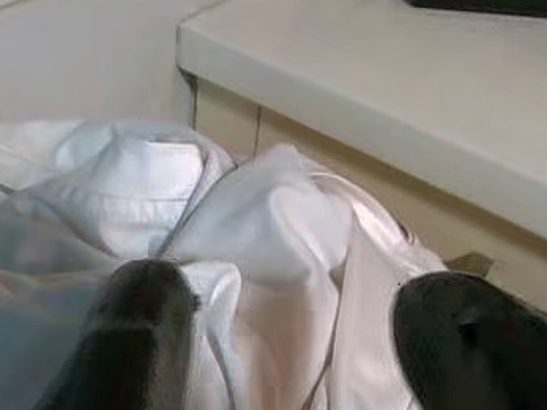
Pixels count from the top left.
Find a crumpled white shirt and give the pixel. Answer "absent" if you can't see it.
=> [219, 243]
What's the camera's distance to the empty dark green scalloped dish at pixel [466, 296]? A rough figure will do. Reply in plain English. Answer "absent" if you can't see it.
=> absent
